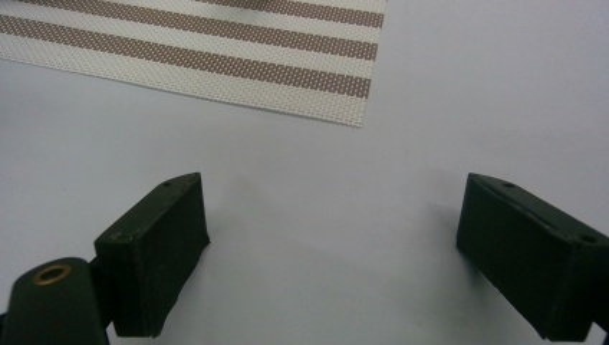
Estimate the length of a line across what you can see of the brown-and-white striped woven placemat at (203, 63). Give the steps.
Actual span ≈ 14.8 cm
Edges: (33, 63), (372, 63)
Span in pixels = 372 - 33 = 339 px
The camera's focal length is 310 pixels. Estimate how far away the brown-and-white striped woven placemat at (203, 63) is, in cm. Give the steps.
Depth = focal length · actual span / span in pixels = 310 · 14.8 / 339 = 13.5 cm
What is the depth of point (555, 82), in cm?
13.1
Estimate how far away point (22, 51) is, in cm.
13.9
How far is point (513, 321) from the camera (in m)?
0.080
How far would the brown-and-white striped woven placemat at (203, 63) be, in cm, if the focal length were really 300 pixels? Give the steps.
Depth = focal length · actual span / span in pixels = 300 · 14.8 / 339 = 13.1 cm
